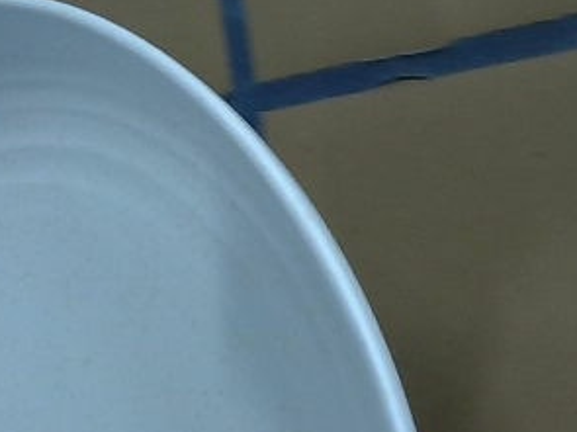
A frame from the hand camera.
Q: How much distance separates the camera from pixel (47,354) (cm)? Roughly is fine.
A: 21 cm
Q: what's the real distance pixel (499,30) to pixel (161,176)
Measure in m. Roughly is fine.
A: 0.11 m
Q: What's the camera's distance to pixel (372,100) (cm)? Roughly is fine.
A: 26 cm
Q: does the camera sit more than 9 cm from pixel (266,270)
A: yes
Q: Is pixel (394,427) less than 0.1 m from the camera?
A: no
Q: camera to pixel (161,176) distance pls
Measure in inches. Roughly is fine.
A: 7 in
